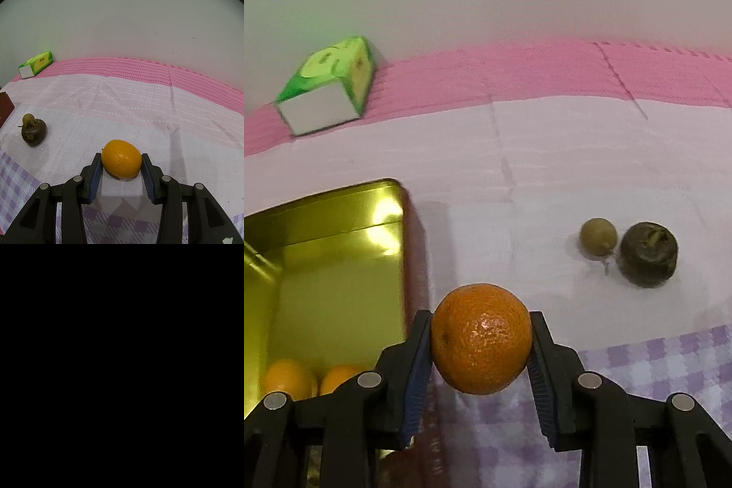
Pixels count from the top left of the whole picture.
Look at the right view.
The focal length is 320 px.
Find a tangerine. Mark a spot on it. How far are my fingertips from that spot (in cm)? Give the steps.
Where the fingertips would meet: at (477, 319), depth ≈ 13.1 cm
Tangerine: at (482, 338), depth ≈ 9.7 cm
Ahead = object depth − fingertip depth = 9.7 − 13.1 = -3.4 cm
Right of the fingertips ≈ 0.2 cm
Down from the fingertips ≈ -0.3 cm
Straight-line distance = √(ahead² + right² + down²) = √((-3.4)² + 0.2² + (-0.3)²) = 3.4 cm
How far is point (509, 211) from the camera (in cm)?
23.2
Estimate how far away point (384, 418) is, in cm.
6.7
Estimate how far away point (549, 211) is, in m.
0.23
